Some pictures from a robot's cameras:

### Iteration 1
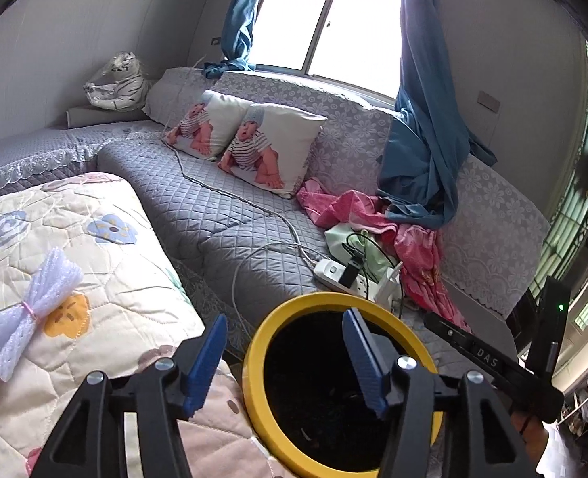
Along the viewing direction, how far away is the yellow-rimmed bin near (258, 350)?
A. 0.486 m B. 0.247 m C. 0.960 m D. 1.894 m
B. 0.247 m

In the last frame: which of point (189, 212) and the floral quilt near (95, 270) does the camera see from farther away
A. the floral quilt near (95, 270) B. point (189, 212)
B. point (189, 212)

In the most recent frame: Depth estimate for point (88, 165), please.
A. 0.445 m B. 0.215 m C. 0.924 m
C. 0.924 m


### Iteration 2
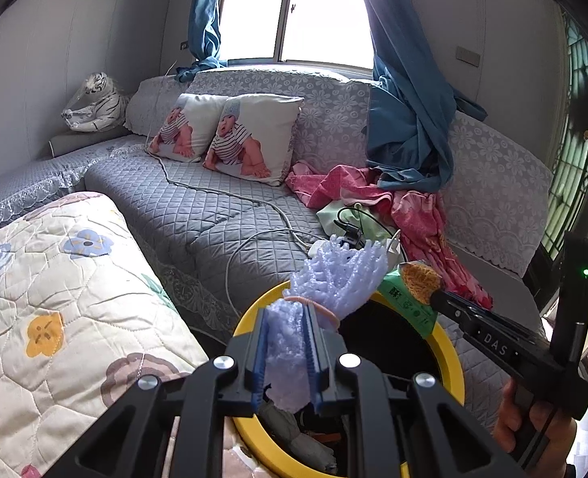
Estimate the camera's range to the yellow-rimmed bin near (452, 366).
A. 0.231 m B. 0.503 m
A. 0.231 m

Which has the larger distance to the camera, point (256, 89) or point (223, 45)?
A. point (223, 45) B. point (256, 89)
A. point (223, 45)

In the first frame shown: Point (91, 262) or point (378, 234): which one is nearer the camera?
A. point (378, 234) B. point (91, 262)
B. point (91, 262)

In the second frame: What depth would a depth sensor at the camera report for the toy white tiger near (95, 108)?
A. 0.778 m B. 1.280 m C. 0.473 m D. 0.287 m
B. 1.280 m

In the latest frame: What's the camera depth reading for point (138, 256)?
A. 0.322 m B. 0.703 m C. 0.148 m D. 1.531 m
A. 0.322 m

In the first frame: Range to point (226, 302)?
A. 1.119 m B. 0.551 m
B. 0.551 m

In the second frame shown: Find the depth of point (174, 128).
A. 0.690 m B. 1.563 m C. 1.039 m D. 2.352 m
C. 1.039 m

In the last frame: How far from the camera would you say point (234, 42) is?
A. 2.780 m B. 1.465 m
B. 1.465 m

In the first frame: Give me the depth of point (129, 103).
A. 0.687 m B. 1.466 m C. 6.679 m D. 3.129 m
B. 1.466 m

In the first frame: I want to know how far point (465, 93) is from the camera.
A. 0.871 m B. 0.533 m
A. 0.871 m

